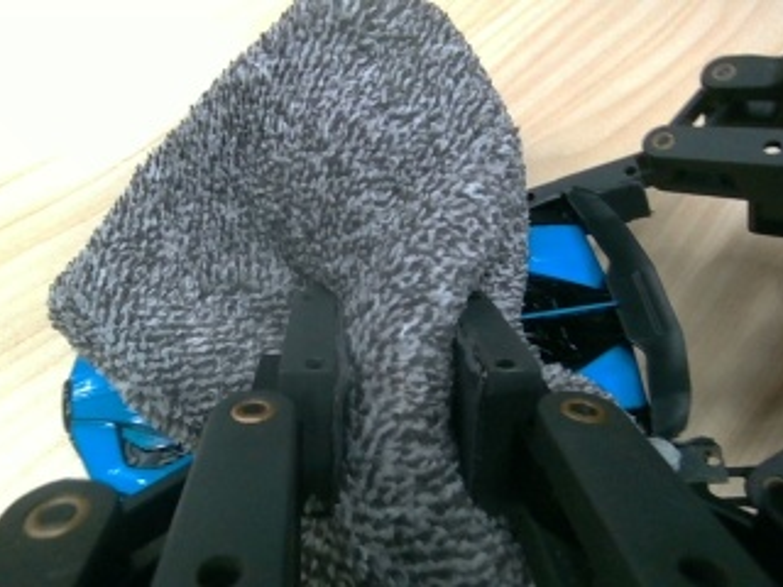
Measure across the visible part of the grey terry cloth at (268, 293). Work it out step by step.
Physical size ≈ 9.3 cm
Edge pixels: (50, 295), (522, 292)
Size in pixels = √((522 − 50)² + (295 − 292)²) = 472 px
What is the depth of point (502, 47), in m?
0.216
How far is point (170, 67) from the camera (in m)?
0.191
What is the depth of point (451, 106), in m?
0.092
